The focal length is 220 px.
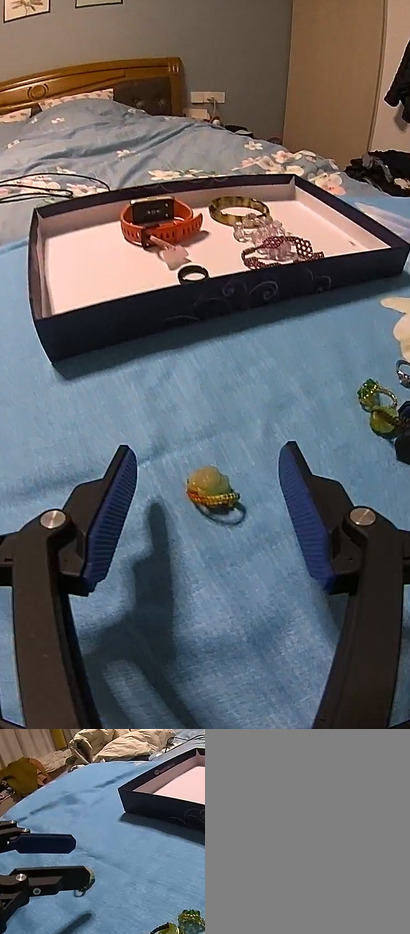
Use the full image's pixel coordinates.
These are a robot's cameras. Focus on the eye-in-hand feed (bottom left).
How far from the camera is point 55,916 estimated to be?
0.169m

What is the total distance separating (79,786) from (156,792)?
181mm

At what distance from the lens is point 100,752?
857 millimetres

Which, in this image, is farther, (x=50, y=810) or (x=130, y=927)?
(x=50, y=810)

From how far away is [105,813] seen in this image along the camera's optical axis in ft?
0.956

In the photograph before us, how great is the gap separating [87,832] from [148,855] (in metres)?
0.095

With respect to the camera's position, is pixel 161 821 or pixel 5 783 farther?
pixel 5 783

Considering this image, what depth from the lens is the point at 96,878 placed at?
0.625 ft

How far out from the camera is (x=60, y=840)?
199mm

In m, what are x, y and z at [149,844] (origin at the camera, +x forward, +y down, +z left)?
(0.205, 0.012, -0.044)

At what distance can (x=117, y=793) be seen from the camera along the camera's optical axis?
33.6 cm

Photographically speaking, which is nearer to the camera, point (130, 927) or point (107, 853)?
point (130, 927)

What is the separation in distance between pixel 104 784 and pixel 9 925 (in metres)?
0.276

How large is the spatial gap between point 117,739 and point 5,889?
0.890 meters

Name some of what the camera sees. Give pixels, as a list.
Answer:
- green ring [192,927]

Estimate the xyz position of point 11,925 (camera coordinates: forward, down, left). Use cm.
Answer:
(17.9, 7.7, 8.7)

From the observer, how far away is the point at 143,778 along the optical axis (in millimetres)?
286

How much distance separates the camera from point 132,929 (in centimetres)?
13.3
